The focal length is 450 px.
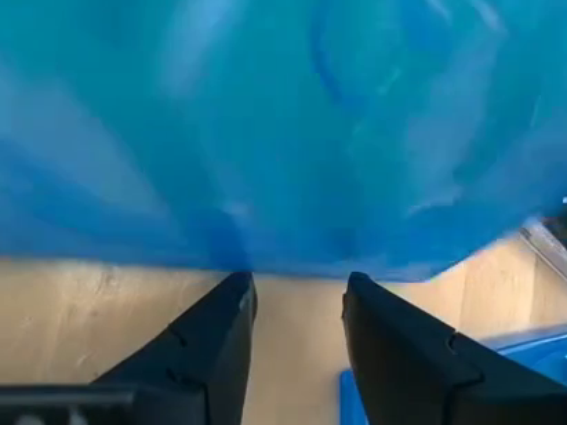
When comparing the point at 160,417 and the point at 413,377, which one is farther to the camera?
the point at 413,377

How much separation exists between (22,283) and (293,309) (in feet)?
0.220

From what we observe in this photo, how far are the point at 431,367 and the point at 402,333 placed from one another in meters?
0.011

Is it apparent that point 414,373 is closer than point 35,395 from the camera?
No

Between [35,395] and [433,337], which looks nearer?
[35,395]

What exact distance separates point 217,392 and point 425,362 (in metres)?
0.031

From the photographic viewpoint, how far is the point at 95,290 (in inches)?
3.70

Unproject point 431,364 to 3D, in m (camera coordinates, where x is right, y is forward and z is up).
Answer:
(0.021, 0.066, -0.022)

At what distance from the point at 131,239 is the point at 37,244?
0.062 ft

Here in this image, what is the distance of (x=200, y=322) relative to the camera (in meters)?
0.077

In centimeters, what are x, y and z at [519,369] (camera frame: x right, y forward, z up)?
(3.3, 6.5, -2.2)

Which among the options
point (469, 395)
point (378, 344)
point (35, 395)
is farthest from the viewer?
point (378, 344)

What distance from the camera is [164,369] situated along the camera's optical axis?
0.199ft

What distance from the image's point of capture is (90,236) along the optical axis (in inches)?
3.65

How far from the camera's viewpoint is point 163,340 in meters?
0.069

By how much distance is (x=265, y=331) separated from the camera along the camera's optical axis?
0.118 metres

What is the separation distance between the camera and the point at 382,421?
82 mm

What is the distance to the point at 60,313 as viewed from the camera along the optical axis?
0.090m

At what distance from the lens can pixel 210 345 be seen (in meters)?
0.068

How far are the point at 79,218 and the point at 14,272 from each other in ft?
0.053

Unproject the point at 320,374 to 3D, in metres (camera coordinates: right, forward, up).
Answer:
(0.010, 0.128, -0.046)

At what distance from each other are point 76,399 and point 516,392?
2.04 inches

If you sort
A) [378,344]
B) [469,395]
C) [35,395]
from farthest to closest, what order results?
[378,344] > [469,395] > [35,395]
